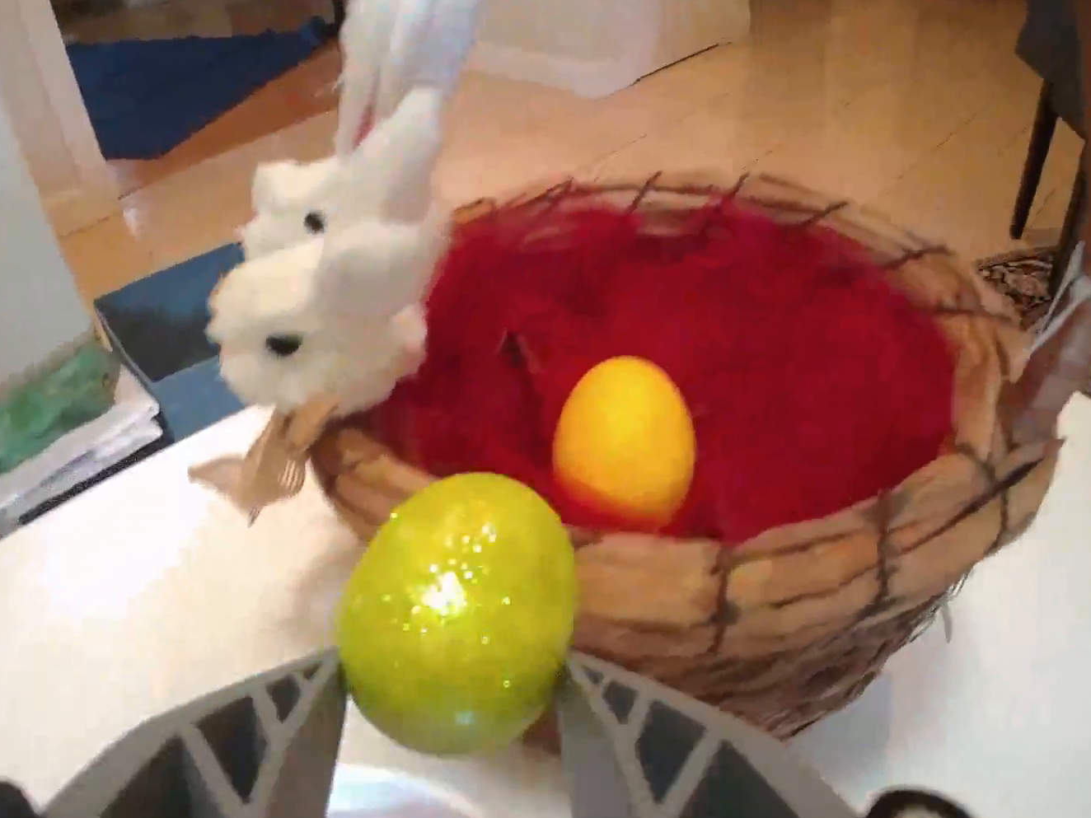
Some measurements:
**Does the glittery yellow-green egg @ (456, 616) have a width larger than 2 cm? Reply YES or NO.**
YES

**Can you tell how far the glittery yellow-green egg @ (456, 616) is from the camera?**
~4.5 in

